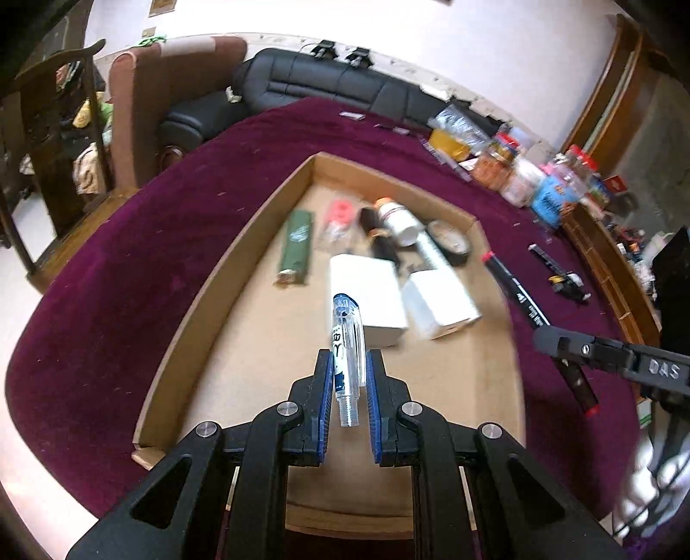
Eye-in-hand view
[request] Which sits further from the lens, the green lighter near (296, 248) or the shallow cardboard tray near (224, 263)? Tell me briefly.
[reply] The green lighter is further away.
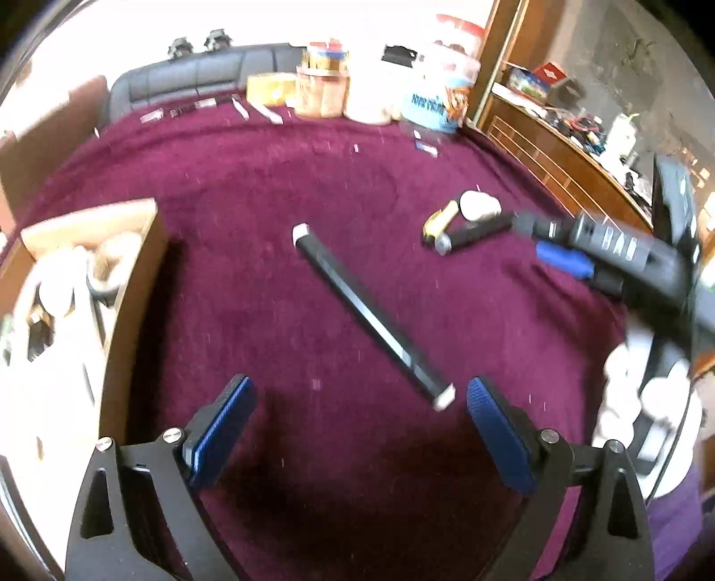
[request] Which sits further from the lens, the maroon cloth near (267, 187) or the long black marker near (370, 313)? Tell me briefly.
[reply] The maroon cloth is further away.
